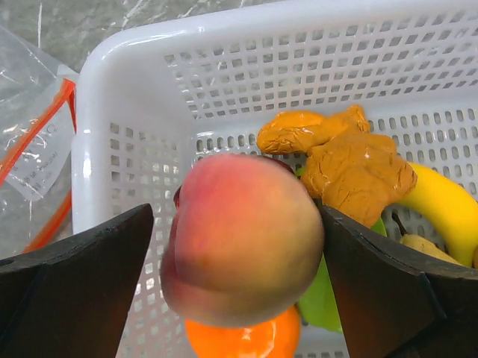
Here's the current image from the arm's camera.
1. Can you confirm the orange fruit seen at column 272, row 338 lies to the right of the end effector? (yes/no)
yes
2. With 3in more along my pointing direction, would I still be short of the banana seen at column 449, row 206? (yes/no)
no
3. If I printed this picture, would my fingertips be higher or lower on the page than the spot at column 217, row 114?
lower
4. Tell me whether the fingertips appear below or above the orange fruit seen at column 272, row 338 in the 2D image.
above
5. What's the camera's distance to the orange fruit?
7.4in
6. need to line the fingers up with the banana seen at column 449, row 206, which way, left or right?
right
